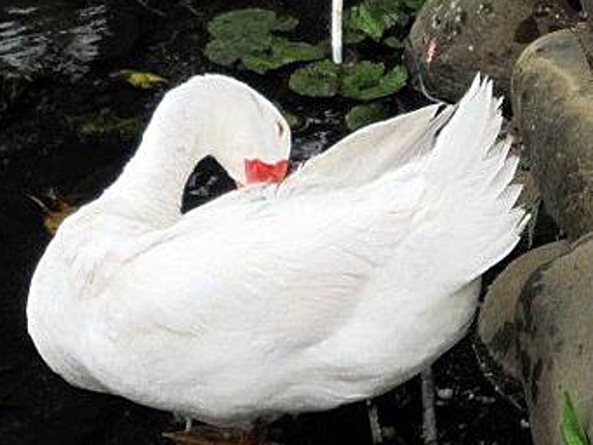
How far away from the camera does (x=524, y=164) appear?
6582mm

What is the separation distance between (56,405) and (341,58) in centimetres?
237

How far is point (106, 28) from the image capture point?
7950 mm

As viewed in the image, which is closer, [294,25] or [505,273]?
[505,273]

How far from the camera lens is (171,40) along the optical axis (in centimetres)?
788

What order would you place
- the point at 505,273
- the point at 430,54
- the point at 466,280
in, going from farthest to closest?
the point at 430,54, the point at 505,273, the point at 466,280

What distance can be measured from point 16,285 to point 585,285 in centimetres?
197

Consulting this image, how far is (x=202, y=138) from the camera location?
19.2 ft

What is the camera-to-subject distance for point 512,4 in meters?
6.90

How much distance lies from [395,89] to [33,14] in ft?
5.61

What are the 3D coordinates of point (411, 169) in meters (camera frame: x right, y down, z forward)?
(0.32, -0.15, 5.21)

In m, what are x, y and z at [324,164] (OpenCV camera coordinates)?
(0.08, -0.17, 5.43)

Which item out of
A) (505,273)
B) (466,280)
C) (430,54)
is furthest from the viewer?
(430,54)

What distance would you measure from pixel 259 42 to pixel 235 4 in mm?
442

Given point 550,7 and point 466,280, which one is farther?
point 550,7

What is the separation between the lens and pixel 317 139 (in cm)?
721

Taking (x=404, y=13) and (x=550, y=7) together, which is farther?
(x=404, y=13)

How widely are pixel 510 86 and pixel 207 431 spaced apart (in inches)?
69.6

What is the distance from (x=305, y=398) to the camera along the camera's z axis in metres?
5.35

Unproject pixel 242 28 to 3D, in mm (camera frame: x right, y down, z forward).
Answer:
(-224, -807, 7861)

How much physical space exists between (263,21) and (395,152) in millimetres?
2506

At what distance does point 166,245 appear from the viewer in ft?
17.3

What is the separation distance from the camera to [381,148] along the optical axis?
552 cm
